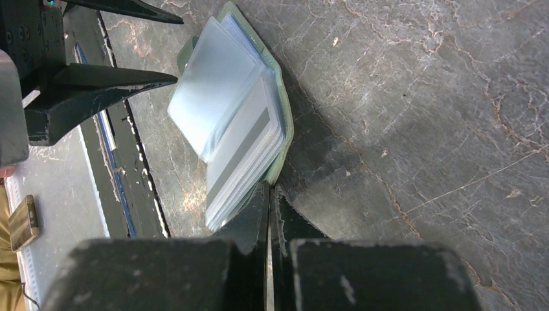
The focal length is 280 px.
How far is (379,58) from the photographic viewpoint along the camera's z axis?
0.153m

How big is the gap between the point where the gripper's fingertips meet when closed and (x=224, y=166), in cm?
5.0

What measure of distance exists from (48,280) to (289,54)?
58.8cm

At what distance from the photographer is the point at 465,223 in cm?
13.3

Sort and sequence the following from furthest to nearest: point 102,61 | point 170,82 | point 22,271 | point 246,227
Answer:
point 22,271
point 102,61
point 170,82
point 246,227

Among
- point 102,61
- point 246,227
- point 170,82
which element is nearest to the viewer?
point 246,227

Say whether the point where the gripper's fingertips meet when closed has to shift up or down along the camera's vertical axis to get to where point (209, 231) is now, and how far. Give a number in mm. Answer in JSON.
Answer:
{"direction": "down", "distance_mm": 48}

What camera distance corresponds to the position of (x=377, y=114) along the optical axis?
155mm

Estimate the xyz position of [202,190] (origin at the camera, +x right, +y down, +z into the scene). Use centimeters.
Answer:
(-6.1, 2.9, 24.5)

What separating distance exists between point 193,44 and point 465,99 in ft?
0.647

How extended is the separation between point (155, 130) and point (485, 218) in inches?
10.82

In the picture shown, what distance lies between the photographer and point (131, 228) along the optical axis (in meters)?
0.317

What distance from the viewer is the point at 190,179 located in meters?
0.254

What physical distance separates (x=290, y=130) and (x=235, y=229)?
75mm

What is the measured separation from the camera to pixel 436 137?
139 mm

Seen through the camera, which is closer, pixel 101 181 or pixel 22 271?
pixel 101 181

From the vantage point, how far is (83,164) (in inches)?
15.14

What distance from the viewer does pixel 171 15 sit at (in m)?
0.208

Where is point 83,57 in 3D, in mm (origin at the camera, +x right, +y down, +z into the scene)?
(-255, -133, 373)

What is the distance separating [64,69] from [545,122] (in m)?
0.276

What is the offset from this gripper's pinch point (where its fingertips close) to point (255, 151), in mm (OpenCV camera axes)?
(-8, -20, 6)

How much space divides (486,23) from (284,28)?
112 mm

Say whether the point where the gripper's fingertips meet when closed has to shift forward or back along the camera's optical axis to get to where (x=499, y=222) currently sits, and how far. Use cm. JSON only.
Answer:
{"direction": "back", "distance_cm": 2.4}

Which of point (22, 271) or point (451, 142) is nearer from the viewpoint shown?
point (451, 142)

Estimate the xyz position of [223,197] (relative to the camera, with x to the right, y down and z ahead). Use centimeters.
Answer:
(-3.0, 2.5, 17.0)

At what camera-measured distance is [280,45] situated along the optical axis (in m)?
0.191
